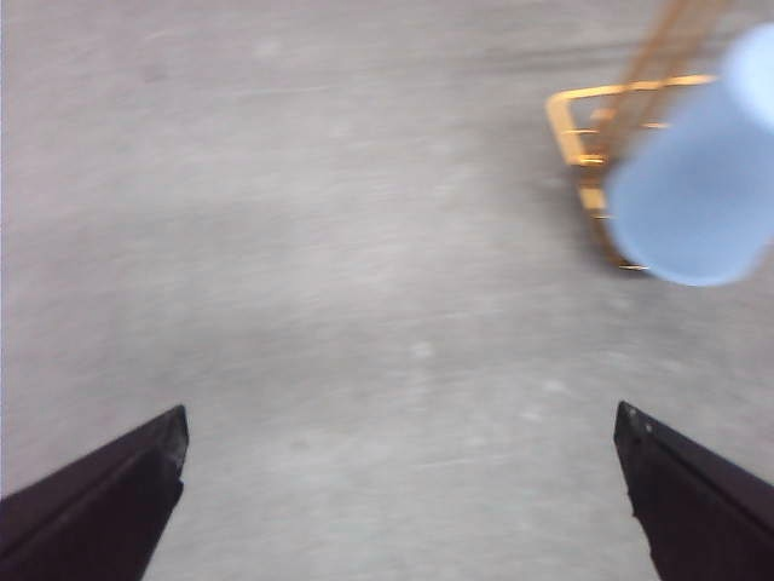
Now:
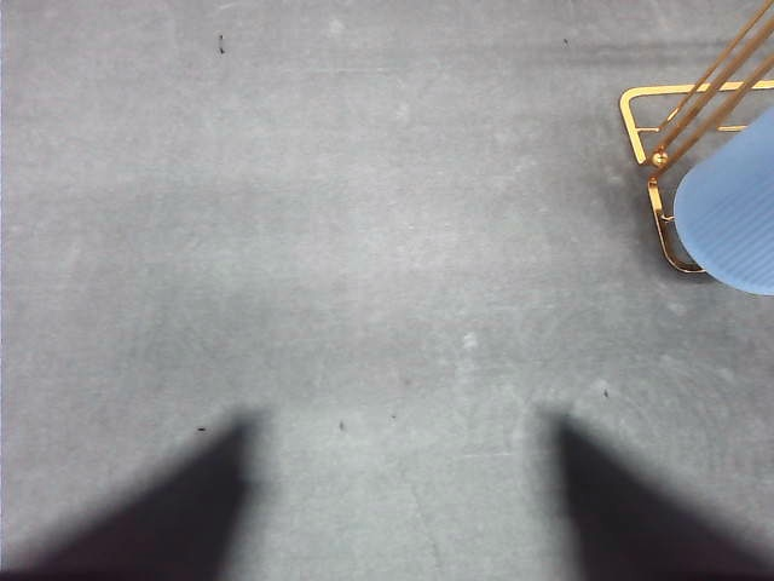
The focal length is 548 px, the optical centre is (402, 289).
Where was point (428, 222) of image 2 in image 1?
[373, 235]
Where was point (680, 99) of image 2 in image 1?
[609, 101]
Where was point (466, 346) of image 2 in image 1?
[417, 357]
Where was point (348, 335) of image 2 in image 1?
[298, 354]
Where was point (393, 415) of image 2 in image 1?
[349, 431]
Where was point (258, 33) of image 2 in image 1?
[191, 59]
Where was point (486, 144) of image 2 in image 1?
[425, 155]
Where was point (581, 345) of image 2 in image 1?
[529, 346]
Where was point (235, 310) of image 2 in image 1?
[180, 338]
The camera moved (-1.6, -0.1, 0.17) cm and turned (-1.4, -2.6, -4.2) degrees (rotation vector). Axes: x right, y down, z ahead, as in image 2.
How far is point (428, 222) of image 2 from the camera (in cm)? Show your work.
Match in image 1: (373, 235)
Lens distortion: small
With the camera's turn undone = (373, 235) rotated by (1.4, 2.6, 4.2) degrees = (402, 220)
Parallax in x = 402 - 428 = -26 px
Pixels from centre = 402 - 402 = 0 px
Depth = (focal length × move right - pixels from centre × move ahead) / parallax = (548 × (-1.6) - 0 × 0.17) / (-26) = (-876.8 - 0) / (-26) = -876.8 / (-26) = 33.7 cm
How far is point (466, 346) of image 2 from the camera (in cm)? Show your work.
Match in image 1: (417, 357)
Lens distortion: small
With the camera's turn undone = (417, 357) rotated by (1.4, 2.6, 4.2) degrees = (437, 345)
Parallax in x = 437 - 466 = -29 px
Pixels from centre = 437 - 402 = 35 px
Depth = (focal length × move right - pixels from centre × move ahead) / parallax = (548 × (-1.6) - 35 × 0.17) / (-29) = (-876.8 - 5.95) / (-29) = -882.75 / (-29) = 30.4 cm
